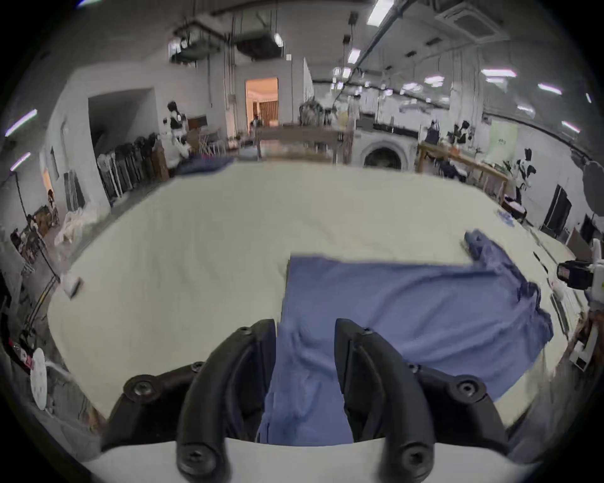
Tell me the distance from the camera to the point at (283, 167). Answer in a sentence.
The camera sees the point at (283, 167) at a depth of 83.2 cm.
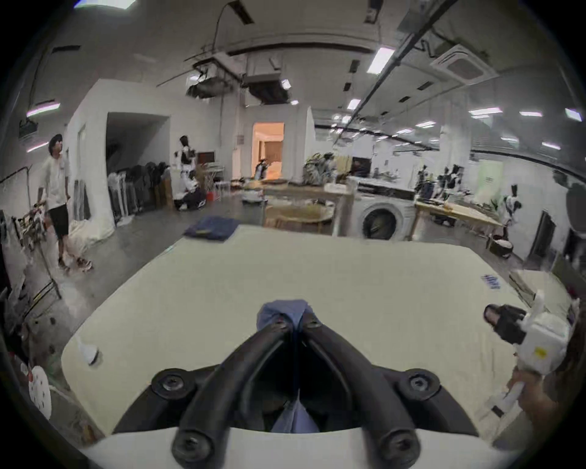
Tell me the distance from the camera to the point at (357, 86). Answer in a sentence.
The camera sees the point at (357, 86) at a depth of 569.3 cm.
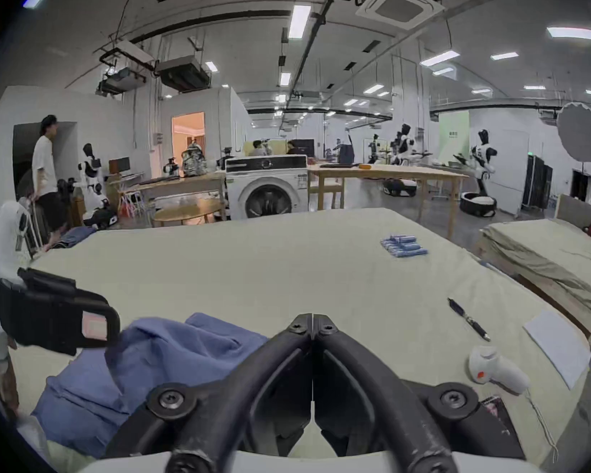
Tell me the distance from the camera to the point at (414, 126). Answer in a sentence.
The camera sees the point at (414, 126) at a depth of 516.0 cm.
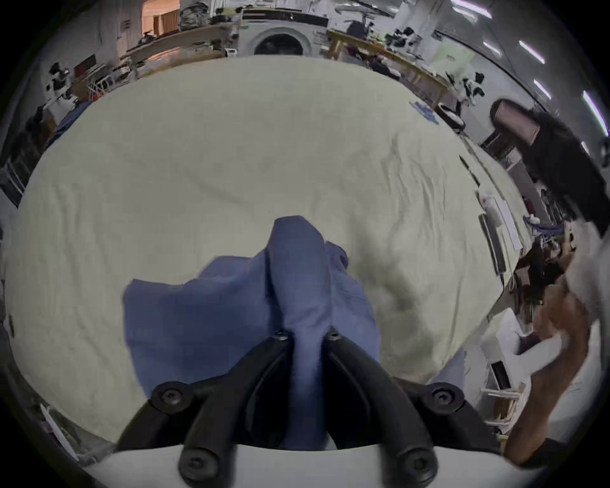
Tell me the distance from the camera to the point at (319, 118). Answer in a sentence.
The camera sees the point at (319, 118) at a depth of 30.5 cm.
